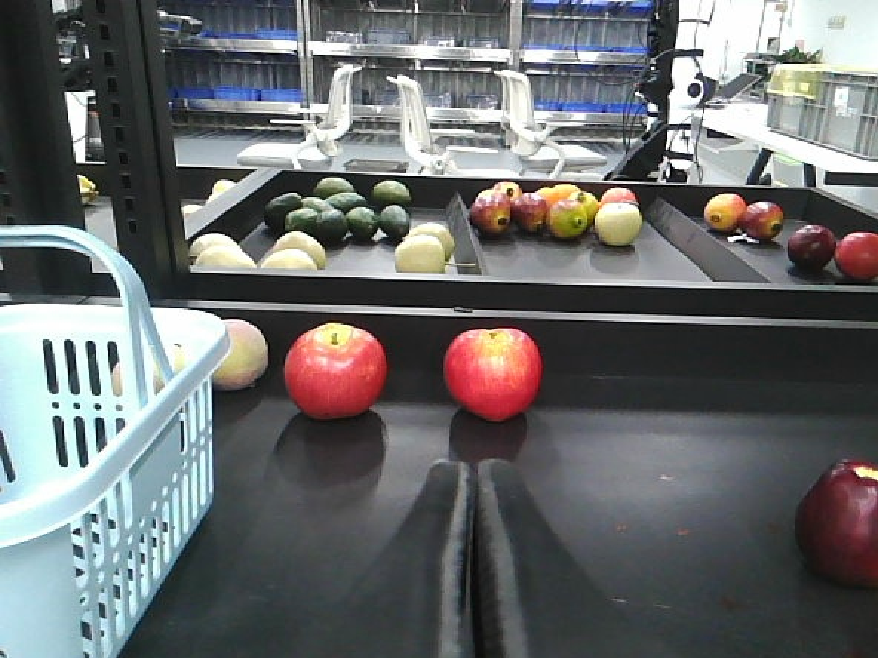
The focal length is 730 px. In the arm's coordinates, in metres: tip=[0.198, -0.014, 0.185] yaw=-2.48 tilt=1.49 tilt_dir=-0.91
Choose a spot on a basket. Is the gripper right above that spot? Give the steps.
Basket: pixel (107, 488)
Where the gripper would land: below the picture
Gap right in the picture ≈ -0.167 m
Gap up in the picture ≈ 0.202 m
Picture right, in the arm's axes = (cos(yaw), sin(yaw)) = (cos(-2.48), sin(-2.48)) = (-0.789, -0.614)
Picture up, in the arm's axes = (-sin(yaw), cos(yaw)) = (0.614, -0.789)
Move = gap right × picture right + gap up × picture up = -0.167 × (-0.789, -0.614) + 0.202 × (0.614, -0.789) = (0.256, -0.057) m
Goal = tip + move = (0.198, -0.014) + (0.256, -0.057) = (0.454, -0.071) m
Distance to move = √(0.256² + (-0.057)²) = 0.262 m
Lined up (within 0.02 m)? 0.262 ≥ 0.02, so no
